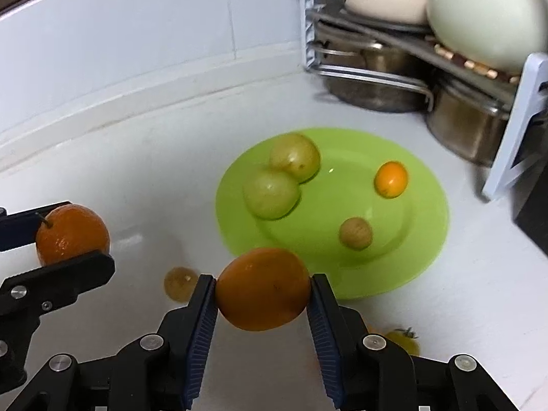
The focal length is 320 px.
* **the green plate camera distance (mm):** 260
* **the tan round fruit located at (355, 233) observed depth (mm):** 244
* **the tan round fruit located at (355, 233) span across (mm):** 28
